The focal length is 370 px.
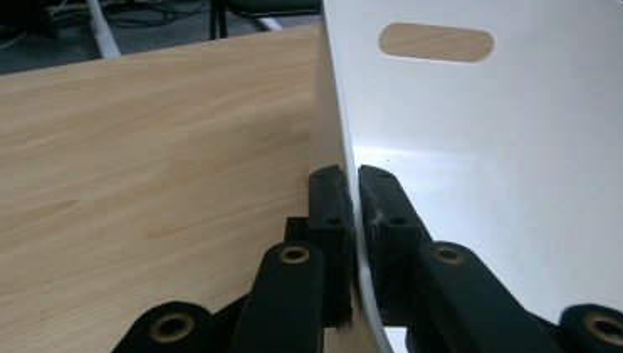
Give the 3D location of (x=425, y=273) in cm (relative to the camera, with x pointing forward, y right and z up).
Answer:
(6.7, 2.1, -1.8)

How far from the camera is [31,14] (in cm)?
130.7

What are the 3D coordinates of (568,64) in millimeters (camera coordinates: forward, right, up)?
(240, 170, 74)

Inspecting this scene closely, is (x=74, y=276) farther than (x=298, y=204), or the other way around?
(x=298, y=204)

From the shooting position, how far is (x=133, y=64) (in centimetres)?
39.4

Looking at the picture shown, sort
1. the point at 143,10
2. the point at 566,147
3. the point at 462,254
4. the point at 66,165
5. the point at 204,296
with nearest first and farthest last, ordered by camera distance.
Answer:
the point at 462,254 → the point at 204,296 → the point at 566,147 → the point at 66,165 → the point at 143,10

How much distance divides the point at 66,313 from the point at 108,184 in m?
0.10

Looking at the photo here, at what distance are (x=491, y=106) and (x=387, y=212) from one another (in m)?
0.24

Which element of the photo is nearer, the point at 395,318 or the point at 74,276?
the point at 395,318

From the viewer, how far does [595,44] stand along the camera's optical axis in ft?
0.74

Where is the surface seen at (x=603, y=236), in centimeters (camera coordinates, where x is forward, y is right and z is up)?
(21.5, 17.6, -3.6)

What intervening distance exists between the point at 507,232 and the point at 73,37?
1.94 metres

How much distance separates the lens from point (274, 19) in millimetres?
1792

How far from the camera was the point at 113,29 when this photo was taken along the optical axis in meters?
1.72

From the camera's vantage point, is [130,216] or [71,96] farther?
[71,96]

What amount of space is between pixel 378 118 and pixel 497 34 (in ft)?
0.33

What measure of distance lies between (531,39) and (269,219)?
22.2 centimetres

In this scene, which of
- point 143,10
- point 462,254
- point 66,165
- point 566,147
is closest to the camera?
point 462,254

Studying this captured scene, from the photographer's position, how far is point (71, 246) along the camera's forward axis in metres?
0.23

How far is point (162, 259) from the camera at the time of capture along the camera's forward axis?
233mm

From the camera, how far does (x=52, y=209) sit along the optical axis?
0.827 ft

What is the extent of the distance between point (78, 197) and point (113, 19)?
1.89 meters

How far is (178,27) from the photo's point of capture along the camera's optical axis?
1.81 meters
